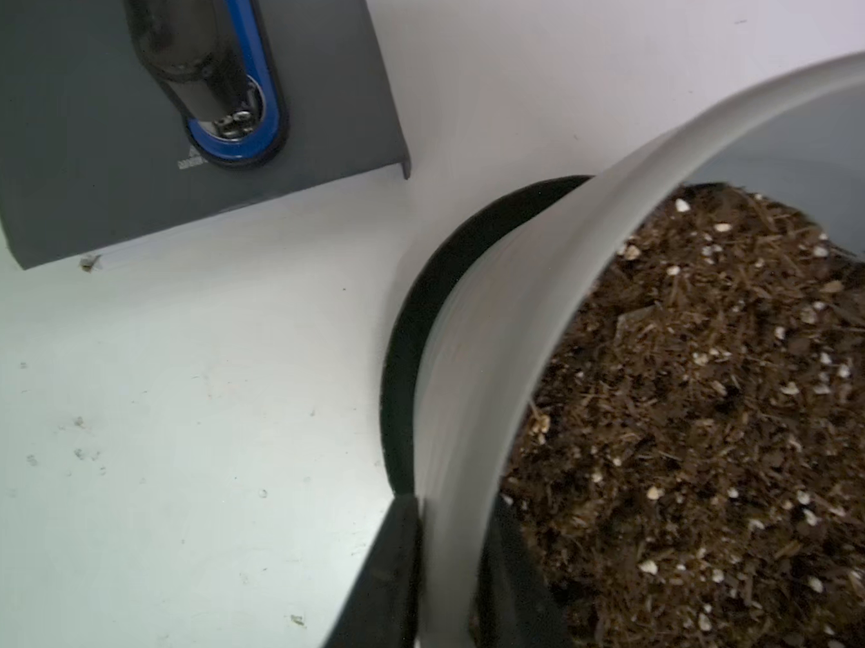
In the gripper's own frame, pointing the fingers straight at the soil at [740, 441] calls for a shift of 95 mm right and 23 mm down.
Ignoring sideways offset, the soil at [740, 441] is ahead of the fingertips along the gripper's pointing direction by 41 mm.
